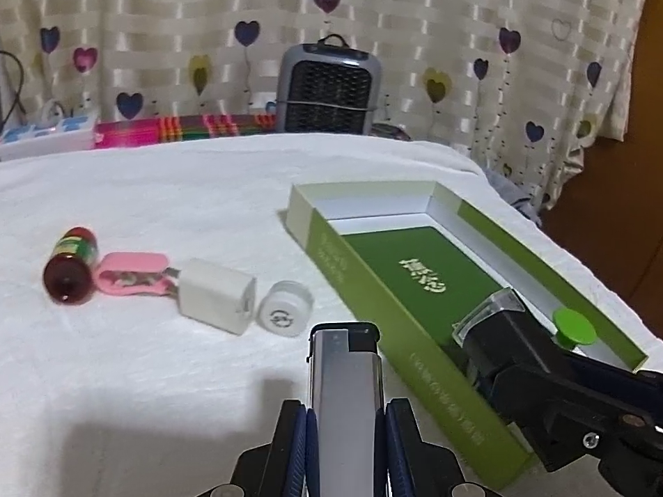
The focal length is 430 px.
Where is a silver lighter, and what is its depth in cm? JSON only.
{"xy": [347, 442], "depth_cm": 10.9}
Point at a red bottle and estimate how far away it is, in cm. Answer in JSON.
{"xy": [69, 273], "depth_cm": 20.7}
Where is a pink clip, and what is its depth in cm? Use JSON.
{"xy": [131, 275], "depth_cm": 23.2}
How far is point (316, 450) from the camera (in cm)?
10.8
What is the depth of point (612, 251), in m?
0.915
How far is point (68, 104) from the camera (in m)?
0.565
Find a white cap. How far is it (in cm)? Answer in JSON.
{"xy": [284, 308], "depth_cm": 22.7}
